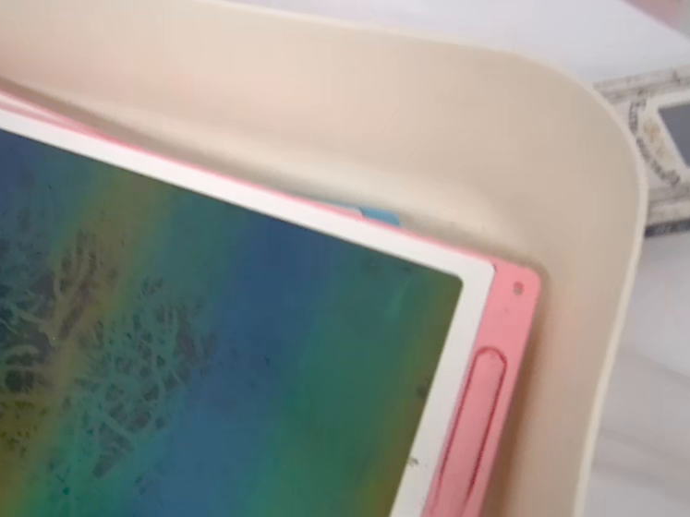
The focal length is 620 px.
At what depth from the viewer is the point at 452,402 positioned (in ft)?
0.753

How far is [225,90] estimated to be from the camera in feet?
0.865

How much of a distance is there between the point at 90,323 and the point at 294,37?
0.412ft

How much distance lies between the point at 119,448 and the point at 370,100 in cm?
15.4

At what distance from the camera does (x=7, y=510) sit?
19.3 centimetres

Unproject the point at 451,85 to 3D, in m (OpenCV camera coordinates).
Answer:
(0.033, -0.055, 0.246)

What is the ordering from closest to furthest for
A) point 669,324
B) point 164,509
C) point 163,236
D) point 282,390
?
point 164,509 → point 282,390 → point 163,236 → point 669,324

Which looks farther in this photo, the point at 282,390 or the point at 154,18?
the point at 154,18

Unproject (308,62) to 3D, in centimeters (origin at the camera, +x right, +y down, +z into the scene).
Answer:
(-1.6, -6.8, 24.7)

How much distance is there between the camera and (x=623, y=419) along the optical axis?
26.5cm

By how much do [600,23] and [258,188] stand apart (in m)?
0.205

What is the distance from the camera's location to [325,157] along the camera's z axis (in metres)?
0.280

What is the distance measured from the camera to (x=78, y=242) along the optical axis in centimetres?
24.2

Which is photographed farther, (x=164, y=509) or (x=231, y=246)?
(x=231, y=246)

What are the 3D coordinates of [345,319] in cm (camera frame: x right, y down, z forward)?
(-0.2, 2.1, 23.7)

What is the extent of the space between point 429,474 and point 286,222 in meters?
0.102

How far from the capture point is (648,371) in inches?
10.86

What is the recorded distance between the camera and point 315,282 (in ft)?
0.794

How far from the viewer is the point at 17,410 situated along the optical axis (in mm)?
209

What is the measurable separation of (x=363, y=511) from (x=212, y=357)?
2.86 inches

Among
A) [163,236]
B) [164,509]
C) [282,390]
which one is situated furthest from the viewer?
[163,236]

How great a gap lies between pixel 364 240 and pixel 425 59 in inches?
2.41

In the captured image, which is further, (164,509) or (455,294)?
(455,294)
